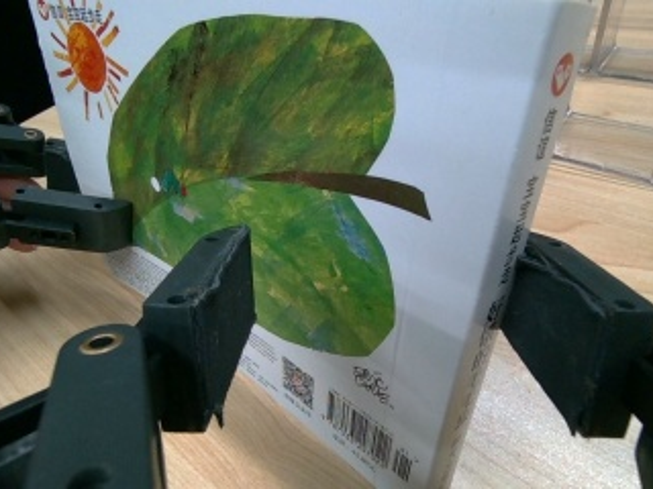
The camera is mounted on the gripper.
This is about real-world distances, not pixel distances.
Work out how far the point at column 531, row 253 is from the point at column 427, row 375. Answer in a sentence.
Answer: As the crow flies, the point at column 531, row 253 to the point at column 427, row 375 is 3.2 cm.
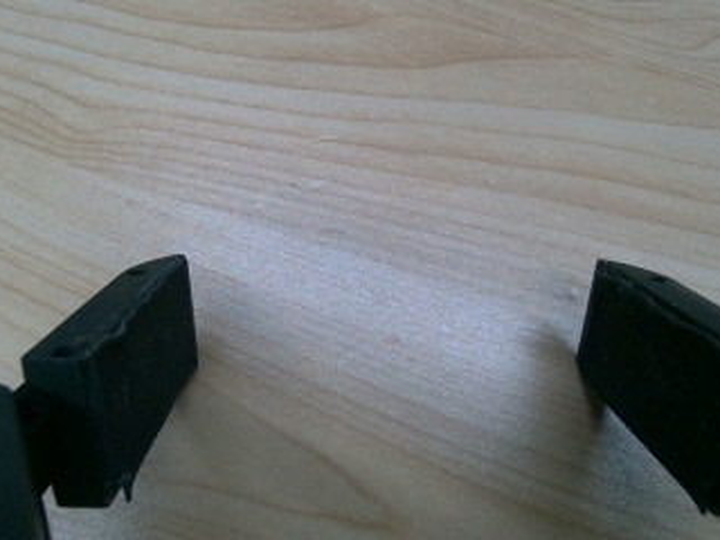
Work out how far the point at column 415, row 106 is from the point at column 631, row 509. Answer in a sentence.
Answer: As the crow flies, the point at column 415, row 106 to the point at column 631, row 509 is 10.4 cm.
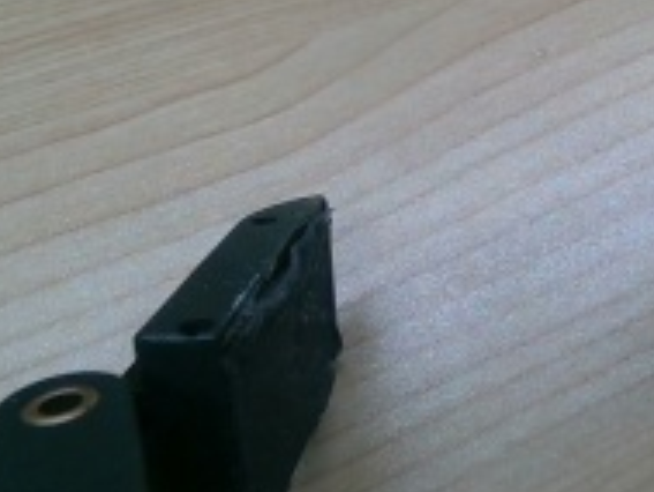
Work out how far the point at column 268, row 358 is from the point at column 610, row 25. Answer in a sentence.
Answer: As the crow flies, the point at column 268, row 358 to the point at column 610, row 25 is 9.0 cm.
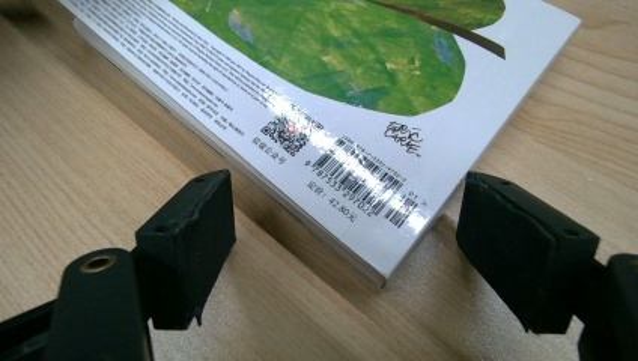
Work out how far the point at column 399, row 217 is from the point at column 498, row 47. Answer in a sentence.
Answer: As the crow flies, the point at column 399, row 217 to the point at column 498, row 47 is 7.8 cm.
